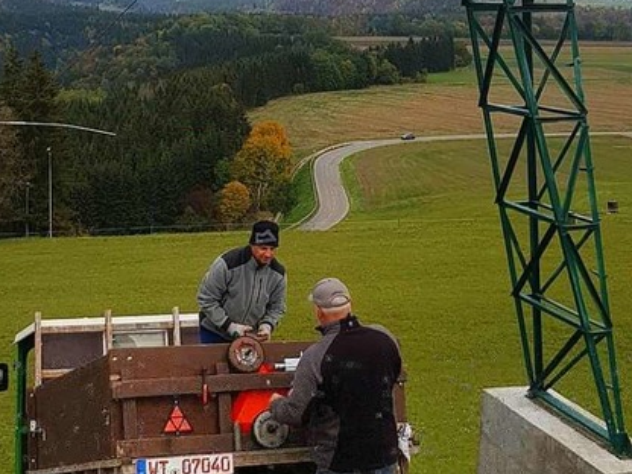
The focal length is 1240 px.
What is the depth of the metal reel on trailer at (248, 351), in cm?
841.4
